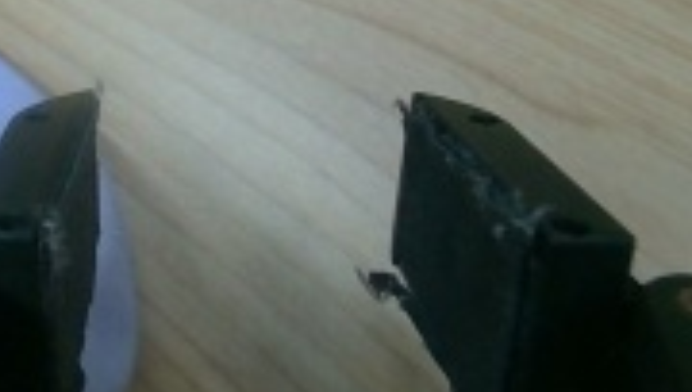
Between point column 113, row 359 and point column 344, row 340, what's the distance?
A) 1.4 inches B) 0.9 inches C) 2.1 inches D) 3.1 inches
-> A
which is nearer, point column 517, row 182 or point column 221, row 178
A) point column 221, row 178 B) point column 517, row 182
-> B
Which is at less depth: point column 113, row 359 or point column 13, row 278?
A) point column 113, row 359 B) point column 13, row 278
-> B
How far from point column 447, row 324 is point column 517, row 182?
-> 0.7 inches
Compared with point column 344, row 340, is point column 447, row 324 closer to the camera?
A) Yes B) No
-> A
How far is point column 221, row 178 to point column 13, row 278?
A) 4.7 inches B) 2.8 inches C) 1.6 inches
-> B
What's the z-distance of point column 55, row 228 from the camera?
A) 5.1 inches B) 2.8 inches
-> B
